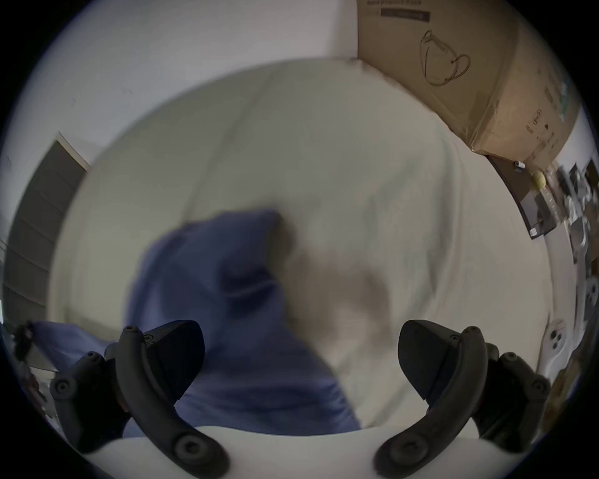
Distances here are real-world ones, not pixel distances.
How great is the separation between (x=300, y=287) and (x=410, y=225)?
3.99 inches

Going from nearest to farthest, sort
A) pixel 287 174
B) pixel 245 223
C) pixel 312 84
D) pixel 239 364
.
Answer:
pixel 239 364
pixel 245 223
pixel 287 174
pixel 312 84

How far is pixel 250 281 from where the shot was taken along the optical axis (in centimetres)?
11.9

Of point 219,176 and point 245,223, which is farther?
point 219,176

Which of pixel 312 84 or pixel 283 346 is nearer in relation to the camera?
pixel 283 346

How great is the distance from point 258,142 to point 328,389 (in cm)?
23.8

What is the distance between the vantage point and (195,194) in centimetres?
16.0

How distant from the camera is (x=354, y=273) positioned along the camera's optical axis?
4.61 inches

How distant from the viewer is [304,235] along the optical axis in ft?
0.430

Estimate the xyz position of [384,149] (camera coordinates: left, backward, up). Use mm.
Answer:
(-93, -163, 98)

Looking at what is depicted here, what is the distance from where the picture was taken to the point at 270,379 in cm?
8.9

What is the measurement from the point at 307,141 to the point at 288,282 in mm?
149

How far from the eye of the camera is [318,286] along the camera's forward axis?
116 mm

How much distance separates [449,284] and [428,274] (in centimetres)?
2.4

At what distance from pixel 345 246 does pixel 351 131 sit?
14.6 centimetres

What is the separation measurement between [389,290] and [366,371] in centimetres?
5.8

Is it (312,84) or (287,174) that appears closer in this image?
(287,174)

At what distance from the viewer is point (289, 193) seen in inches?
5.82

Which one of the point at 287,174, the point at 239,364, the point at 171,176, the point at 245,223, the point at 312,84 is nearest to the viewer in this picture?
the point at 239,364

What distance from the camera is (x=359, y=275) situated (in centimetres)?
11.6

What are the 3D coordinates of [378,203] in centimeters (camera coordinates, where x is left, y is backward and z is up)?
(-6.7, -13.7, 3.0)

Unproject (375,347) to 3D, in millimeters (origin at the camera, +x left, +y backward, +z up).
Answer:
(-50, -96, -71)

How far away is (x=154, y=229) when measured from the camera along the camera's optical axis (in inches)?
5.86
